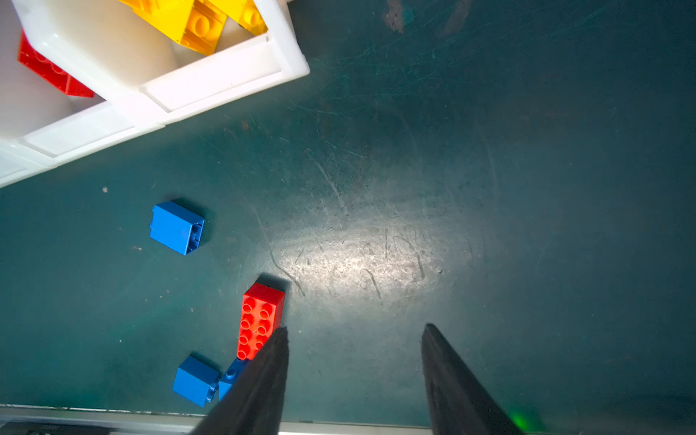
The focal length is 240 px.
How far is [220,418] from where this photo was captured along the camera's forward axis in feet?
0.203

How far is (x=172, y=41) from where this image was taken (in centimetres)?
19.0

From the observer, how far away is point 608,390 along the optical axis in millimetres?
199

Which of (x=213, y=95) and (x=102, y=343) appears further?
(x=102, y=343)

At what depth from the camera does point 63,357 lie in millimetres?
304

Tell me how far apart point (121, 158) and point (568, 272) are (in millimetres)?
390

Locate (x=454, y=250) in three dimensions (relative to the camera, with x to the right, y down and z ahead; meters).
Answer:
(0.084, 0.034, 0.194)

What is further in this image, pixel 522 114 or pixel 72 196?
pixel 72 196

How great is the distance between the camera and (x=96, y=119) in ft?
0.578

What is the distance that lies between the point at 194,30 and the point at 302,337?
0.819 ft

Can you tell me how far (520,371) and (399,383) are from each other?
0.104m

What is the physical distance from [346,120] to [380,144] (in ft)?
0.102

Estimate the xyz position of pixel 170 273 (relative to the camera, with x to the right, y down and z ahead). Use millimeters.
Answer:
(-180, 66, 247)

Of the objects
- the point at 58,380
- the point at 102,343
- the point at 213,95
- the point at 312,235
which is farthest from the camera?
the point at 58,380

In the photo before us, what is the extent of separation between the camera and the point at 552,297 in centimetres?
19.0

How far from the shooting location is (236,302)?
242mm

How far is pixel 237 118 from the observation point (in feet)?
0.655

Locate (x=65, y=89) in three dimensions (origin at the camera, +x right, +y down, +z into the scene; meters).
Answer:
(-0.225, -0.084, 0.193)

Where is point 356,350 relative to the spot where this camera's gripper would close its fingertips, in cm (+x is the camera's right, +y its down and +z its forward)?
(0.9, 7.9, 13.7)

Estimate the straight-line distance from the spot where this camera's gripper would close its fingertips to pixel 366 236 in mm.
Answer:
114

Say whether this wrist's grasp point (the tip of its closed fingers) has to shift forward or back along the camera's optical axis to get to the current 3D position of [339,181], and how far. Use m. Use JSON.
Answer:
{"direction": "forward", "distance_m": 0.103}

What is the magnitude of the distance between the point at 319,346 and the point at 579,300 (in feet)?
0.719

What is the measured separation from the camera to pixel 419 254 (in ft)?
0.655

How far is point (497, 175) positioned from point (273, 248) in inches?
7.47

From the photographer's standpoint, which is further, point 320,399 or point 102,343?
point 102,343

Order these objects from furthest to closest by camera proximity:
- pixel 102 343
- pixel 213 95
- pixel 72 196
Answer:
1. pixel 102 343
2. pixel 72 196
3. pixel 213 95

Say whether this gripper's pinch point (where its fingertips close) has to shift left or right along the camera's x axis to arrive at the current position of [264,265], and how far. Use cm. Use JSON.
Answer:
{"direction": "left", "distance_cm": 7.6}
